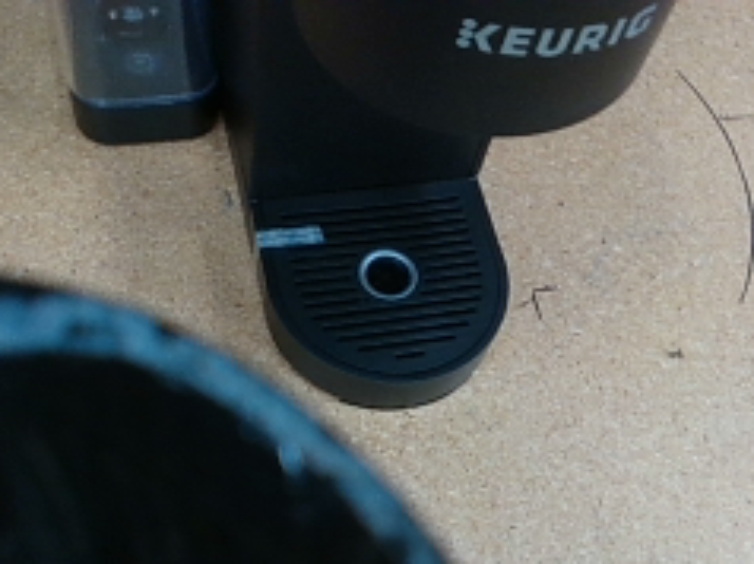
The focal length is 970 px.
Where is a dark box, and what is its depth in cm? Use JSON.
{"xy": [137, 64], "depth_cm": 48.4}
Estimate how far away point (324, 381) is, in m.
0.459
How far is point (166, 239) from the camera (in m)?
0.499
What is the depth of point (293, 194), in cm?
47.9
